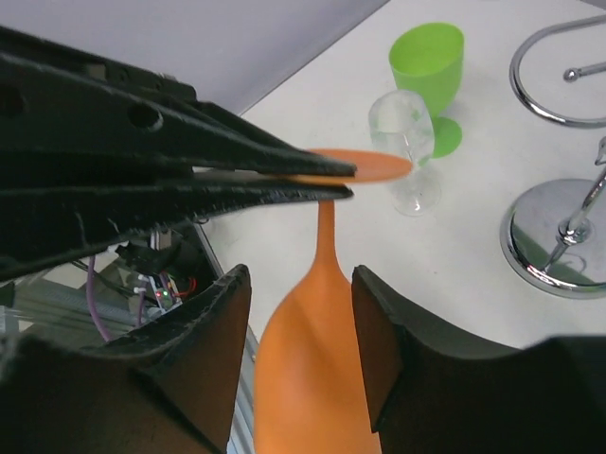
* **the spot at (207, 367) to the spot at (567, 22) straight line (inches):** 28.4
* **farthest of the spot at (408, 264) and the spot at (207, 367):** spot at (408, 264)
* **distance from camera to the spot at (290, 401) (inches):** 6.7
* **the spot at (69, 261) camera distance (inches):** 4.1
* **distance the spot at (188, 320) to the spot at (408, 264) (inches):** 17.1
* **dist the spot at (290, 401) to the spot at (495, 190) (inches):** 17.0
